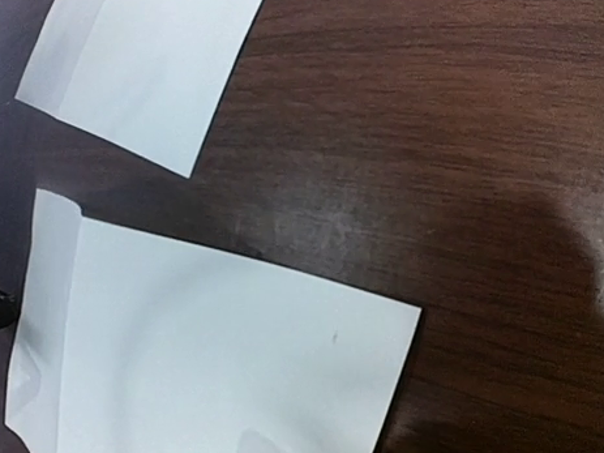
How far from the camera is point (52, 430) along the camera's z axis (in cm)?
17.1

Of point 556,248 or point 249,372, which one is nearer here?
point 556,248

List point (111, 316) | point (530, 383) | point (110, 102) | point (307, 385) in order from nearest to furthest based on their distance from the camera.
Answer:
1. point (530, 383)
2. point (307, 385)
3. point (111, 316)
4. point (110, 102)

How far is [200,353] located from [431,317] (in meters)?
0.071

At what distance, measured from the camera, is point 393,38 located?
0.109 meters

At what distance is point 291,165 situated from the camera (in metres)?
0.120

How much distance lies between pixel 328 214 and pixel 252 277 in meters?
0.028

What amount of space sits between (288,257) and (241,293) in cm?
1.8

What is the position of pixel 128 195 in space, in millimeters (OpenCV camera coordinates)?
(-65, -12, 158)

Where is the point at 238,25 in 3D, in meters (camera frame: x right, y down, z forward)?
(-0.021, -0.069, 0.140)

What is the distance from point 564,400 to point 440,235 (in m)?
0.045

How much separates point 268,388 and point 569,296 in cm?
7.8

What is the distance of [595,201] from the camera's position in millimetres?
79

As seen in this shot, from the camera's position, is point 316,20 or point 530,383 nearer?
point 530,383

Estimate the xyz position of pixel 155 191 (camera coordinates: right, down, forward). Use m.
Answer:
(-0.051, -0.013, 0.149)

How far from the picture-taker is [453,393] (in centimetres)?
8.8

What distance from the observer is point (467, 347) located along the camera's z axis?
89 mm

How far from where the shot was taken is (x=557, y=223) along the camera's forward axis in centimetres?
8.2

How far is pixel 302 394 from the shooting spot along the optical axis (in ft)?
0.354

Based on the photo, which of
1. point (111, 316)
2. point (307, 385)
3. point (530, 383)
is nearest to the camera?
point (530, 383)

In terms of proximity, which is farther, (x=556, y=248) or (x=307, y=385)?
(x=307, y=385)

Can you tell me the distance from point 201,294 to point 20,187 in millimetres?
167

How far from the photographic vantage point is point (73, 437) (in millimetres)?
160
